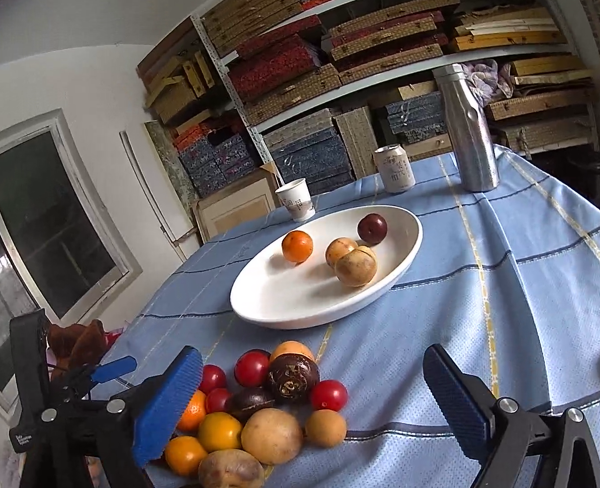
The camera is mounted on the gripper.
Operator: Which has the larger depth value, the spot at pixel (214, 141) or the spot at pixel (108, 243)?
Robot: the spot at pixel (214, 141)
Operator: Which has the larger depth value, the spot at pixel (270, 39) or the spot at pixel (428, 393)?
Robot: the spot at pixel (270, 39)
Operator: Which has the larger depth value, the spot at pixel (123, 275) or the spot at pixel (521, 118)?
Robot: the spot at pixel (123, 275)
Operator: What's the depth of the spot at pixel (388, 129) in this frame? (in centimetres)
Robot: 132 cm
